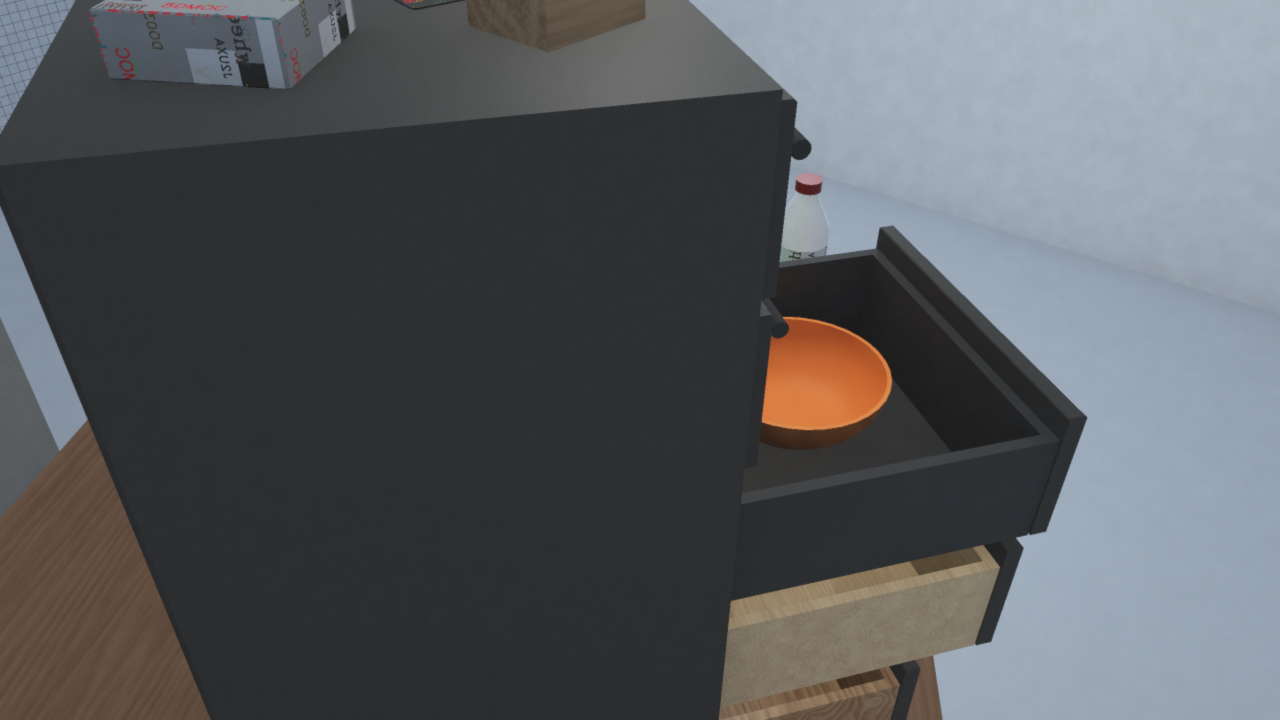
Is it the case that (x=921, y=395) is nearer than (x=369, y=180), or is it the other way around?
(x=369, y=180)

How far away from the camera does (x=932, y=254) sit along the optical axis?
122.83 inches

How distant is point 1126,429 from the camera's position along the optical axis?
96.11 inches

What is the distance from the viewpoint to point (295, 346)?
402mm

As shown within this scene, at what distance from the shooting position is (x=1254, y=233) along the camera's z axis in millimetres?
2809

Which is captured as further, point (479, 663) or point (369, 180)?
point (479, 663)

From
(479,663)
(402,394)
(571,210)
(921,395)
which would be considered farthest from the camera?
(921,395)

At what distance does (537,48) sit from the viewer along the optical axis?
0.43m

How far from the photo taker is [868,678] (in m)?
0.74

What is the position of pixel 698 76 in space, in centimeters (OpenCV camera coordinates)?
(2.4, -11.7, 40.8)

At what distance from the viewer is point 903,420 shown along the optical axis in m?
0.73

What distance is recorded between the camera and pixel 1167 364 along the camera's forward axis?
2.66 m

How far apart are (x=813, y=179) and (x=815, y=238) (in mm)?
67

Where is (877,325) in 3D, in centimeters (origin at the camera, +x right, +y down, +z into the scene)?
(18.8, -2.7, 78.4)

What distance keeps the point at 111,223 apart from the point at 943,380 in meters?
0.54

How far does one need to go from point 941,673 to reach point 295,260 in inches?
68.92

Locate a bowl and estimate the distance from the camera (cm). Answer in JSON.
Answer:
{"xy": [821, 386], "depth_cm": 75.3}

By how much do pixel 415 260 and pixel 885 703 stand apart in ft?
1.67
